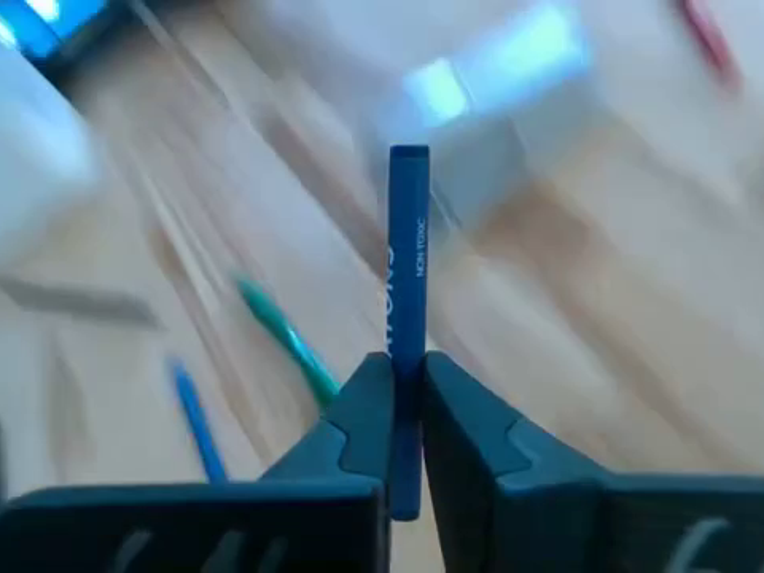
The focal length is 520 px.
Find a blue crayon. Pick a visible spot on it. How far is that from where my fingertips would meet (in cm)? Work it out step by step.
Where the fingertips would meet: at (411, 376), depth ≈ 10.9 cm
Blue crayon: at (409, 239), depth ≈ 9.3 cm
Forward = object depth − fingertip depth = 9.3 − 10.9 = -1.6 cm
Right of the fingertips ≈ -0.2 cm
Down from the fingertips ≈ -2.7 cm
Distance = √(forward² + right² + down²) = √((-1.6)² + (-0.2)² + (-2.7)²) = 3.1 cm
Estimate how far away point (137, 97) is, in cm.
44.1
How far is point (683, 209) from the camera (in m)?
0.212
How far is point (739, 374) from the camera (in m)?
0.179
